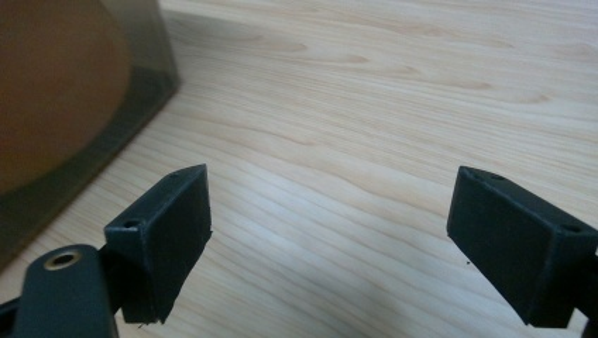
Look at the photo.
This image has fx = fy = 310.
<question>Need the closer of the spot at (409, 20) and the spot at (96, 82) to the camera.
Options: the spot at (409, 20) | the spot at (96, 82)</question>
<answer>the spot at (96, 82)</answer>
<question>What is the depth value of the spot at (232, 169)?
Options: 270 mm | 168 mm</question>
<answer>168 mm</answer>
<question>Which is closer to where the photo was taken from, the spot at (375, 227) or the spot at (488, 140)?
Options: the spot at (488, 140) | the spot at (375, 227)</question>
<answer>the spot at (375, 227)</answer>
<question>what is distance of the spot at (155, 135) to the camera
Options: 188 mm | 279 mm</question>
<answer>188 mm</answer>
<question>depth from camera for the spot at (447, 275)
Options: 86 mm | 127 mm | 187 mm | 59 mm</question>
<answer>127 mm</answer>
